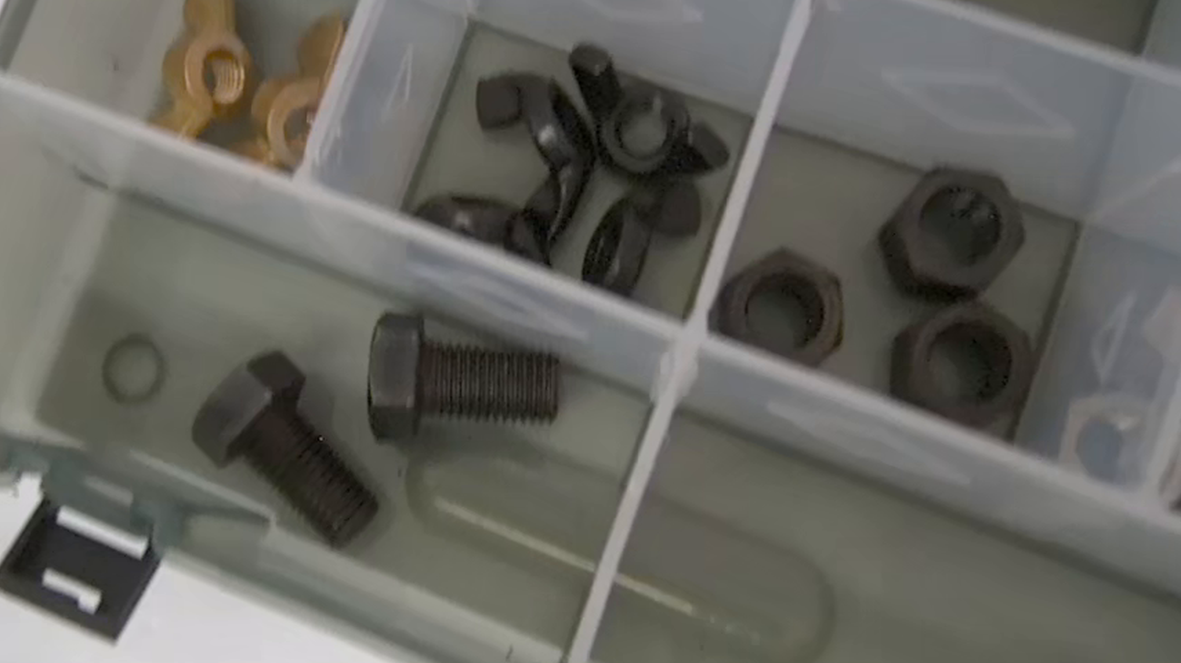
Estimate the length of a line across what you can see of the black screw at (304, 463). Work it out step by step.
Real size ≈ 4.1 cm
Edges: (223, 381), (366, 525)
Size in pixels = √((366 - 223)² + (525 - 381)²) = 203 px
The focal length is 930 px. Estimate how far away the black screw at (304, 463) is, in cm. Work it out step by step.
Distance = focal length · real size / size in pixels = 930 · 4.1 / 203 = 18.8 cm
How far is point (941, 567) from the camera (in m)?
0.20
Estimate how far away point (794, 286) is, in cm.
19.8
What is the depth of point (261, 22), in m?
0.23
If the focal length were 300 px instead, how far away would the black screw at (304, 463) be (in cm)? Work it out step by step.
Distance = focal length · real size / size in pixels = 300 · 4.1 / 203 = 6.1 cm
